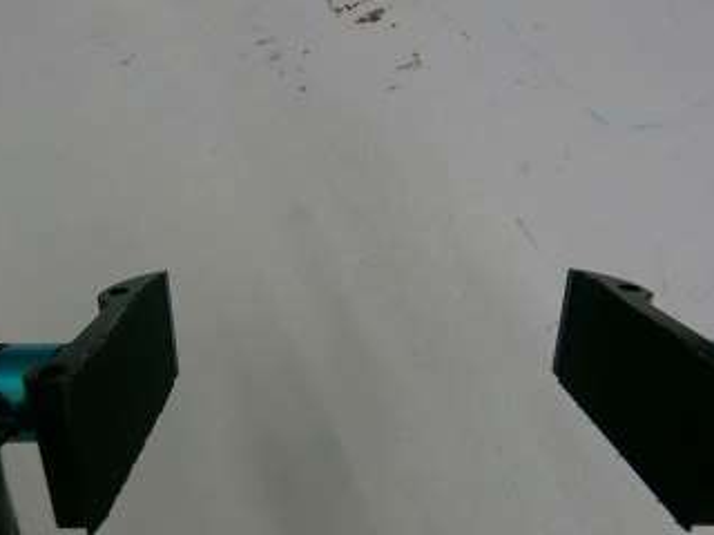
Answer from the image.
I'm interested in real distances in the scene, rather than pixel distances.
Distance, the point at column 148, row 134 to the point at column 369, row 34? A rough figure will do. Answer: roughly 12cm
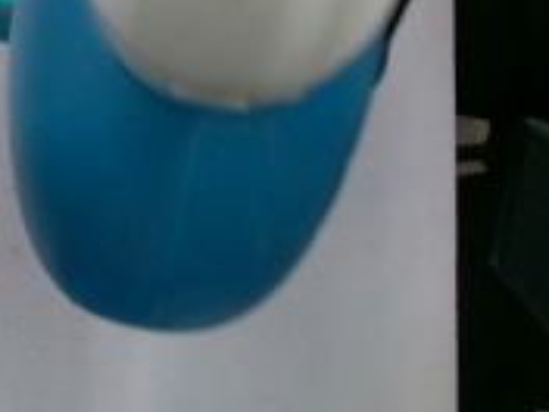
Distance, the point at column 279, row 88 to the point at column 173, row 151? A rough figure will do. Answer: roughly 2cm
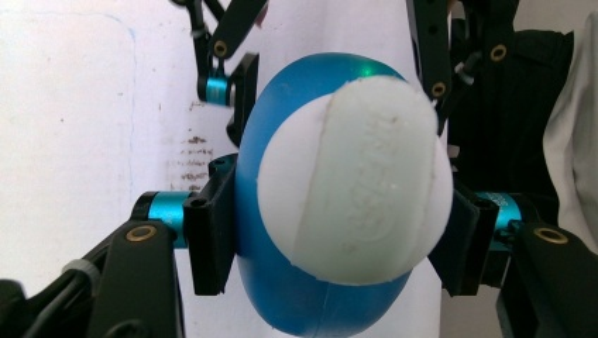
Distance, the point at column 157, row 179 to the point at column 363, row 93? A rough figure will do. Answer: roughly 27cm
